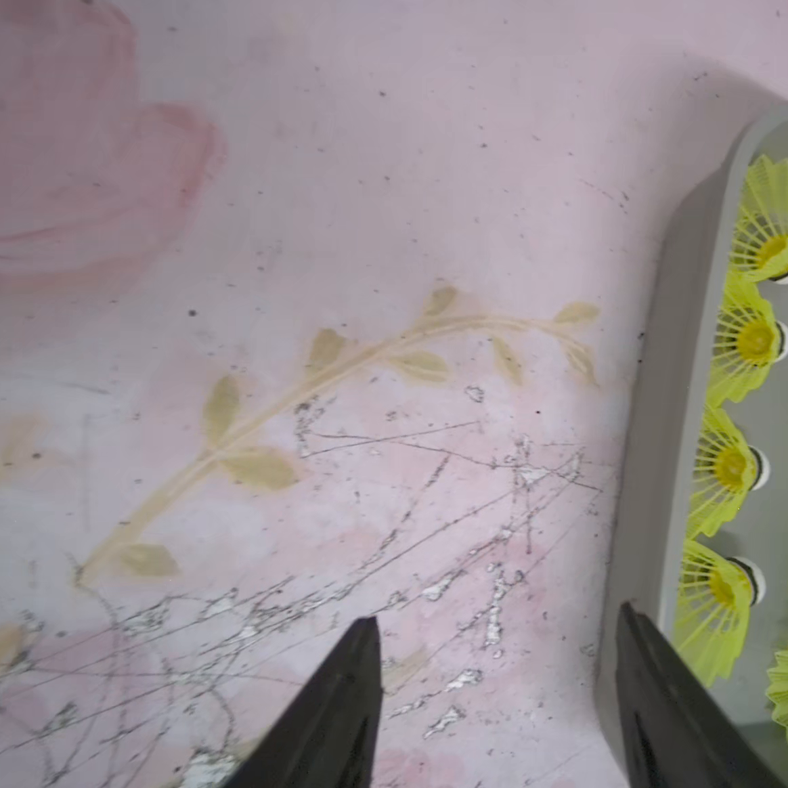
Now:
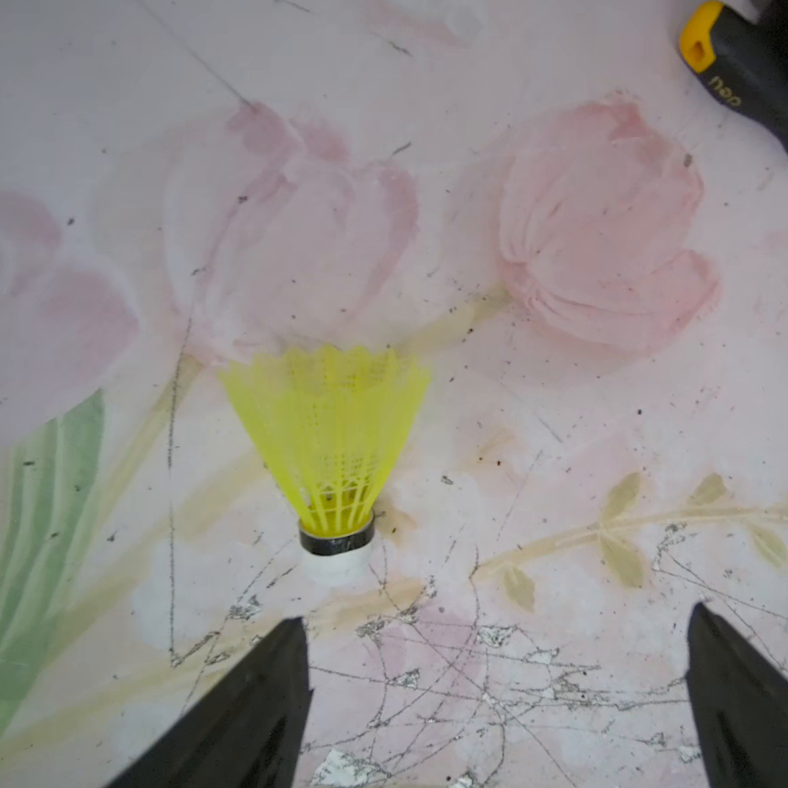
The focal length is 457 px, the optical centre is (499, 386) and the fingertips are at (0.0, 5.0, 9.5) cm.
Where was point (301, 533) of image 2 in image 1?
out of view
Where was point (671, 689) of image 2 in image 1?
[386, 550]
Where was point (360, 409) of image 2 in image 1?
out of view
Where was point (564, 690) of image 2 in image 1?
[265, 618]
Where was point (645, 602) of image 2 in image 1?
[311, 492]
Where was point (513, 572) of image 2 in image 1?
[130, 550]
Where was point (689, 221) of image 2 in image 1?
[132, 69]
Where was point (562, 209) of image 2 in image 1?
out of view
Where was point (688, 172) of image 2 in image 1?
[95, 10]
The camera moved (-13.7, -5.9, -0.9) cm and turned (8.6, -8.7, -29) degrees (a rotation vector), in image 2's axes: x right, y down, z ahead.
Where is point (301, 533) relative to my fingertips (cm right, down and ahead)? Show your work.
In image 1: out of view, so can't triangulate
Estimated depth: about 15.7 cm
Right of the camera: about -6.8 cm
Down from the camera: about 4.7 cm
Offset = (right, down, depth) - fingertips = (-6.8, 4.7, 15.7) - (0.0, 5.0, 9.5) = (-6.8, -0.3, 6.2) cm
Would closing now pinch that exact spot? no
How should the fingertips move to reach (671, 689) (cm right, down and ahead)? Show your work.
In image 1: (386, 550)
Lens distortion: small
With the camera's turn undone = (386, 550) rotated by (-8.6, 8.7, 29) degrees = (368, 560)
Shift in x = 368 - 671 = -303 px
Pixels from centre = 368 - 499 = -131 px
Depth = (focal length * move right - pixels from centre * move ahead) / shift = (457 * (-13.7) - (-131) * (-0.9)) / (-303) = (-6260.9 - 117.9) / (-303) = -6378.8 / (-303) = 21.1 cm
Right of the camera: about 8.0 cm
Down from the camera: about 13.2 cm
Offset = (right, down, depth) - fingertips = (8.0, 13.2, 21.1) - (0.0, 5.0, 9.5) = (8.0, 8.2, 11.6) cm
Would closing now pinch that exact spot? no
